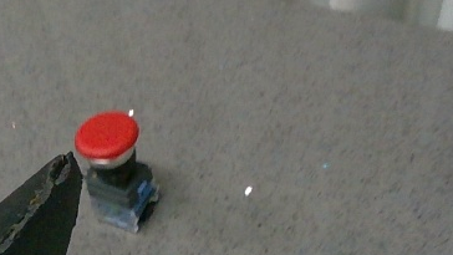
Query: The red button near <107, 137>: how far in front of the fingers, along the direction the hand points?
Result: 15 centimetres
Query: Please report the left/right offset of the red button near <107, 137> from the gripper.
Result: Left 8 centimetres
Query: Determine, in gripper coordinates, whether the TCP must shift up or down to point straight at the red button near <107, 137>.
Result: Down
